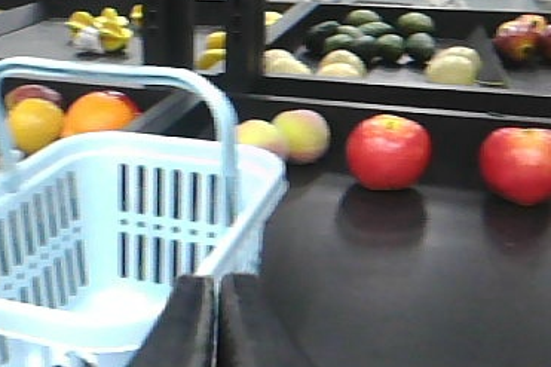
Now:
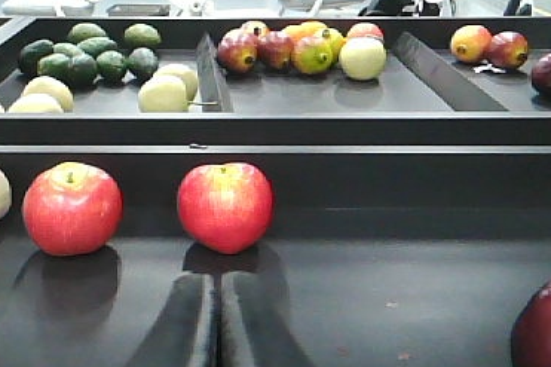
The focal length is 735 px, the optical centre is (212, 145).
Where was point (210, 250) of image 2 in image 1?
[506, 201]
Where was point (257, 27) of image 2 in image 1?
[535, 20]
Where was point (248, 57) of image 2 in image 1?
[527, 47]
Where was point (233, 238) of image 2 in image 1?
[534, 191]
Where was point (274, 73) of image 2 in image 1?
[550, 65]
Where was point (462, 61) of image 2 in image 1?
out of view
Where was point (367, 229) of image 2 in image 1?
out of view
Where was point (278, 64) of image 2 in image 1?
out of view
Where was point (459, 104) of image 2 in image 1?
out of view
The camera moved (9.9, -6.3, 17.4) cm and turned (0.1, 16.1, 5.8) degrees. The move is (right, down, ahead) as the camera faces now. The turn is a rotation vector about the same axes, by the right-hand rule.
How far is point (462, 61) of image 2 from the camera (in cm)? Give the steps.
In image 1: out of view, so can't triangulate
Estimated depth ≈ 150.5 cm
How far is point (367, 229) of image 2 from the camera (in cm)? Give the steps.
In image 1: out of view, so can't triangulate
Estimated depth ≈ 80.5 cm
